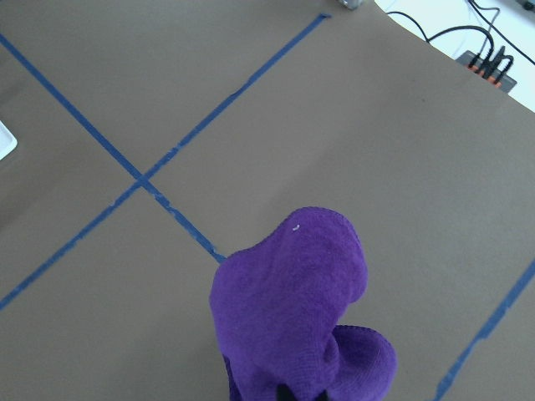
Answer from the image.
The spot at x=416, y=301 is zero centimetres above the table.
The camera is forty-three centimetres above the table.
